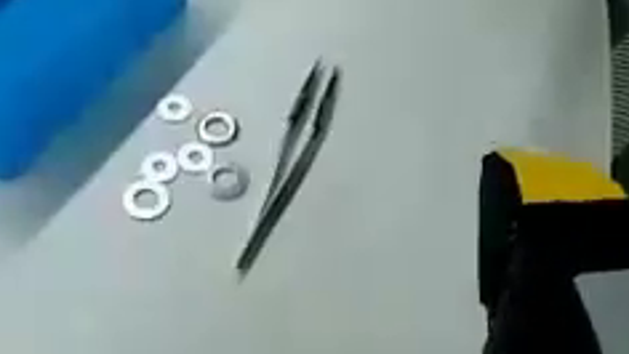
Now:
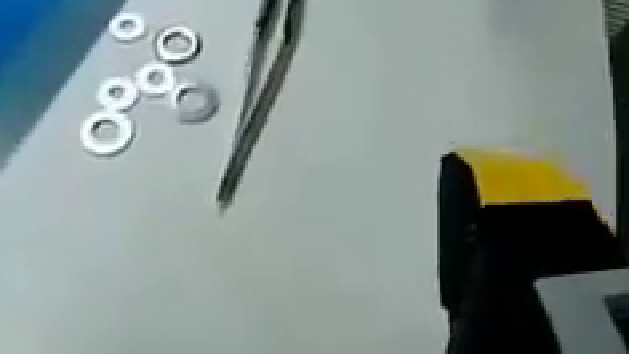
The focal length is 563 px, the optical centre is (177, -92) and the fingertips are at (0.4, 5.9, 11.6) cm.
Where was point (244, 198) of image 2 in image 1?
[263, 267]
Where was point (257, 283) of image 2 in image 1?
[266, 339]
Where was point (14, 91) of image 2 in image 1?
[67, 155]
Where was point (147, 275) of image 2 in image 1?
[171, 325]
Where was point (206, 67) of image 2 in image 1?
[241, 152]
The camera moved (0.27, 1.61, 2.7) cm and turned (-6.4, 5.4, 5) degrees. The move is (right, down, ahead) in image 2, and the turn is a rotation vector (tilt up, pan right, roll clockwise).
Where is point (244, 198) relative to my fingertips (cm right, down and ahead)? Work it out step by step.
In image 1: (263, 267)
Lens distortion: too large to triangulate
Depth by eye ≈ 17.3 cm
Right of the camera ≈ 2.3 cm
Down from the camera ≈ 9.9 cm
Offset = (right, down, depth) - fingertips = (2.3, 9.9, 17.3) - (0.4, 5.9, 11.6) = (1.9, 4.0, 5.7) cm
Is that point where the fingertips would close? no
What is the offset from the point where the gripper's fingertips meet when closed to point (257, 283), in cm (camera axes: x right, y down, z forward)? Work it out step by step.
In image 1: (266, 339)
Lens distortion: too large to triangulate
Depth by eye ≈ 14.7 cm
Right of the camera ≈ 2.5 cm
Down from the camera ≈ 11.8 cm
Offset = (right, down, depth) - fingertips = (2.5, 11.8, 14.7) - (0.4, 5.9, 11.6) = (2.1, 5.9, 3.1) cm
Is that point where the fingertips would close? no
